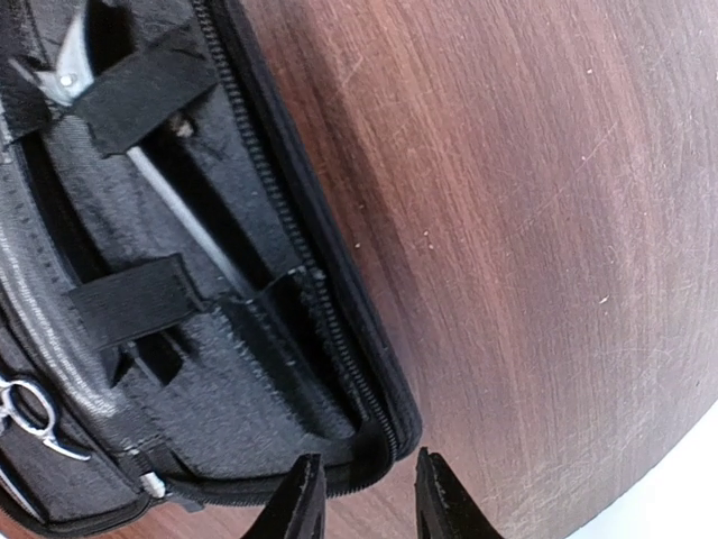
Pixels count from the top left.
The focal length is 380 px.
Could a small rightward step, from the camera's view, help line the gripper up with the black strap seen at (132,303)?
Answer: No
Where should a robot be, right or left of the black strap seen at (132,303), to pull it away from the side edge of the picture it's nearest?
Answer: Right
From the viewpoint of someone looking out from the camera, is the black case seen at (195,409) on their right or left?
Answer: Left
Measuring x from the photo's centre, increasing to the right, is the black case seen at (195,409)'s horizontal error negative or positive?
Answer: Negative
